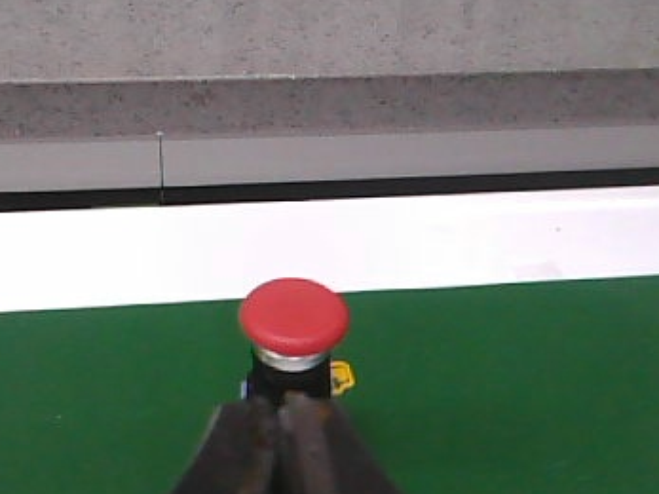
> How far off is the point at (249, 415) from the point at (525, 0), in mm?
583 mm.
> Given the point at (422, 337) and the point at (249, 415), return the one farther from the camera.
The point at (422, 337).
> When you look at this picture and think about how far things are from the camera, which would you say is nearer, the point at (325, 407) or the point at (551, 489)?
The point at (325, 407).
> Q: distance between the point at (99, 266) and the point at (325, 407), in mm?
451 mm.
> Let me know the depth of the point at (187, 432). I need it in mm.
373 mm.
